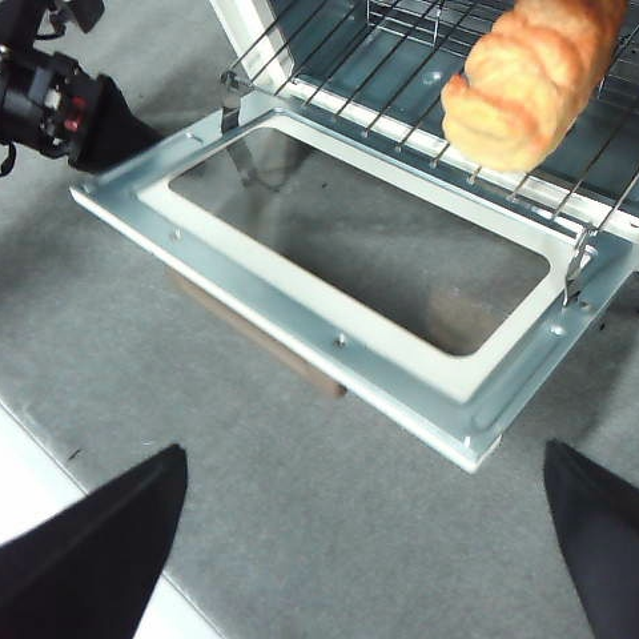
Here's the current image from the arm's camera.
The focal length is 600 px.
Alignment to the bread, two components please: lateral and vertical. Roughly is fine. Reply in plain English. To line the gripper up with the bread, it should move 0.07 m right and 0.08 m up.
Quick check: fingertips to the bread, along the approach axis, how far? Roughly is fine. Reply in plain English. The bread lies ahead of the gripper tips, along the gripper axis, by 0.19 m.
